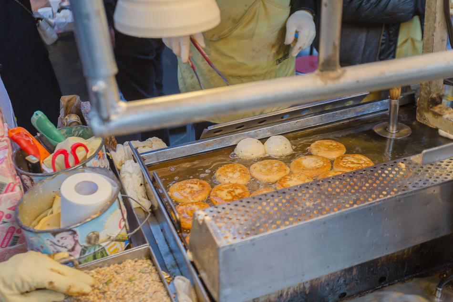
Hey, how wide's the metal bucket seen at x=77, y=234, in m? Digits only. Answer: 0.220
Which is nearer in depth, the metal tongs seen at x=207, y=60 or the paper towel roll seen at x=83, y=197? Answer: paper towel roll
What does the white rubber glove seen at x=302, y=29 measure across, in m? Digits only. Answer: 0.089
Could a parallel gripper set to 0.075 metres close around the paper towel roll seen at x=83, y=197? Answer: No.
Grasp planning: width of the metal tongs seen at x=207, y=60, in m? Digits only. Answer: 0.051
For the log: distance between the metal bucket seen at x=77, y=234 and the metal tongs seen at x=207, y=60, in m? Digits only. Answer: 0.552
